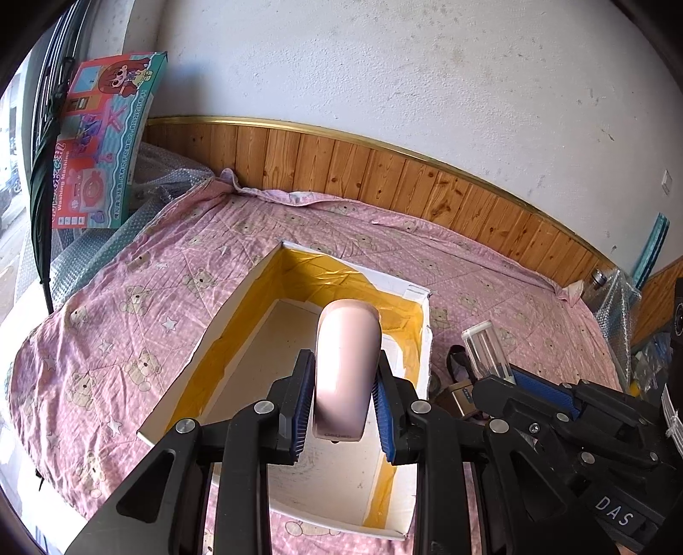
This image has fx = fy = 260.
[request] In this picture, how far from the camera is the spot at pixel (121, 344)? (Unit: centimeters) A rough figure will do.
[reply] 29 cm from the camera.
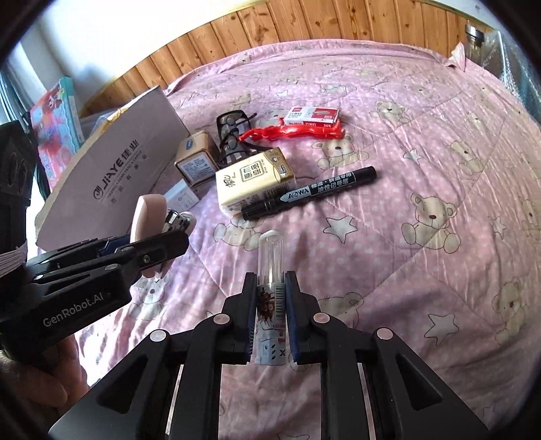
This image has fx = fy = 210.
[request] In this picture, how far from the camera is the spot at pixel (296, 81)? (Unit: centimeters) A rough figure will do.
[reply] 36 cm from the camera.
